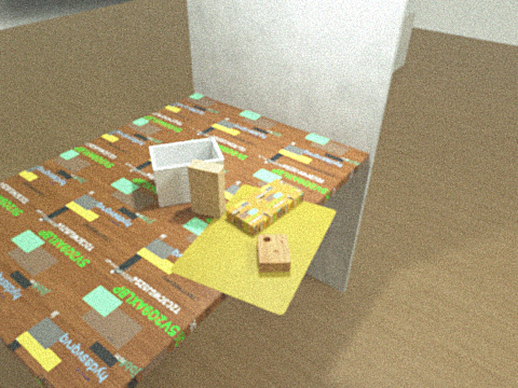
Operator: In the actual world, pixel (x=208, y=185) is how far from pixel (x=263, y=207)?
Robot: about 146 mm
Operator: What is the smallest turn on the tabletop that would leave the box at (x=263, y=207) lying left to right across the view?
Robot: about 47°
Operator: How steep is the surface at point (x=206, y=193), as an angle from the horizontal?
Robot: about 90°
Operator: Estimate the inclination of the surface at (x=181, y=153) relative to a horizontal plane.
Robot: about 90°
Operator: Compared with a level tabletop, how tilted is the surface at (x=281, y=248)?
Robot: about 2°
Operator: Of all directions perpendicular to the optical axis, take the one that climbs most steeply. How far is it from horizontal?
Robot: about 53°
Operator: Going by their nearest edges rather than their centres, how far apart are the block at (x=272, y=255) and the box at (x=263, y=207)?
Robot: about 28 mm
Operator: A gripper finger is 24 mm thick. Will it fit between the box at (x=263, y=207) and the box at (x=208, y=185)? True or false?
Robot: false
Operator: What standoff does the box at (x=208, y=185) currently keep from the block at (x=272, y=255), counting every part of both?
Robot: about 125 mm
